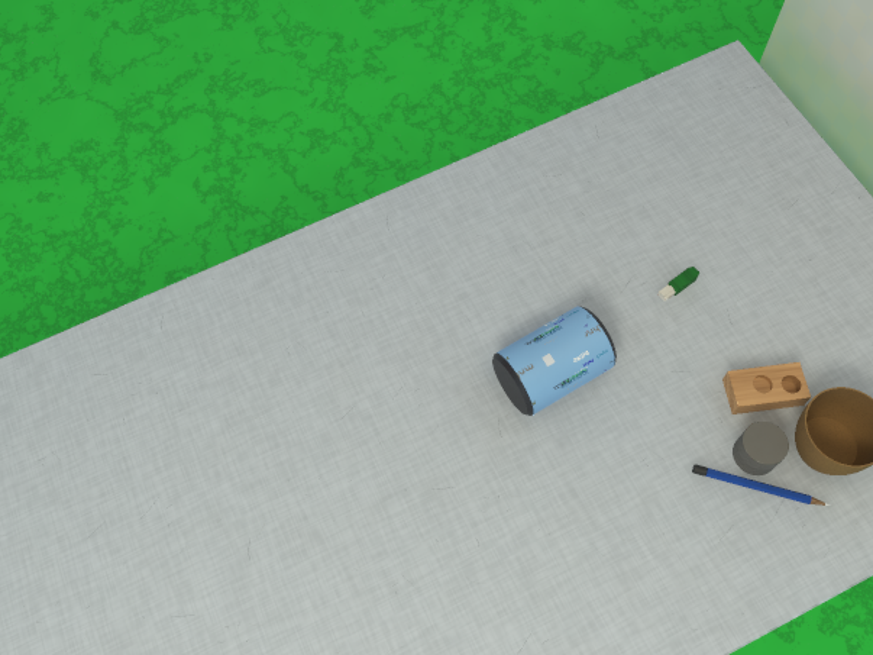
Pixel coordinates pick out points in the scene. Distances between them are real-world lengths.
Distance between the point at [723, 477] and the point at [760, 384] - 10.8 centimetres
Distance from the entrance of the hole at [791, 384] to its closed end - 1.6 centimetres
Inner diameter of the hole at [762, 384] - 2.0 centimetres
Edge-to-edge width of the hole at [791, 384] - 2.0 centimetres
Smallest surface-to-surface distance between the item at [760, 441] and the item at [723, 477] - 0.6 centimetres
